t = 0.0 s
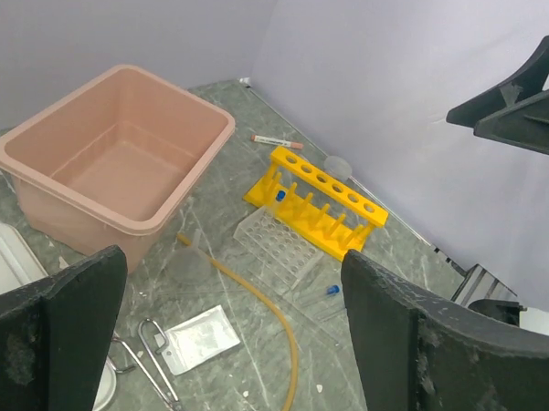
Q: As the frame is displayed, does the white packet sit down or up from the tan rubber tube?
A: down
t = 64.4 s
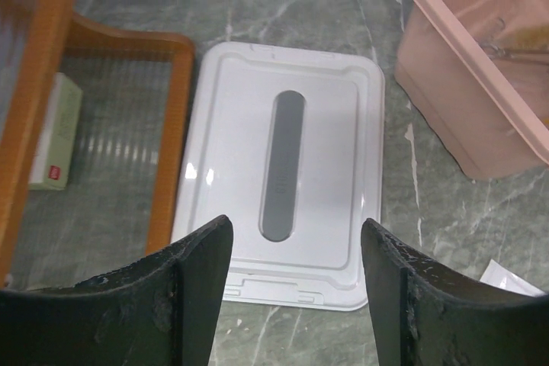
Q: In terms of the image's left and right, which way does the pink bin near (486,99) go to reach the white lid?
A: left
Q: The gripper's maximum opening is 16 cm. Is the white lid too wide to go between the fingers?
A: Yes.
